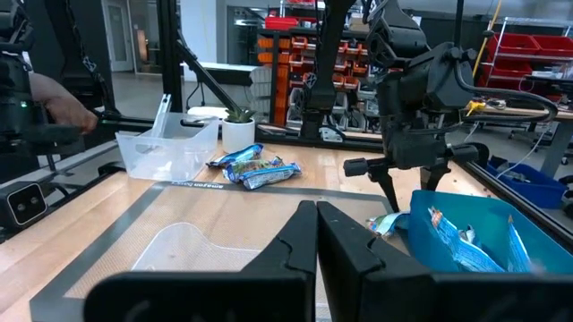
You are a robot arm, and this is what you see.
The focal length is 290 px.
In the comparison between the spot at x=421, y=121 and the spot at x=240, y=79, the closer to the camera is the spot at x=421, y=121.
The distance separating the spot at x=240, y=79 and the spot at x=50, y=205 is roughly 127.8 in.
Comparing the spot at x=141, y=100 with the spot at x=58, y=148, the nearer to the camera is the spot at x=58, y=148.
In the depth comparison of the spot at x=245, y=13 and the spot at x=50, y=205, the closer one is the spot at x=50, y=205.
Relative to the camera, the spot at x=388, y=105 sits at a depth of 15.9 in.
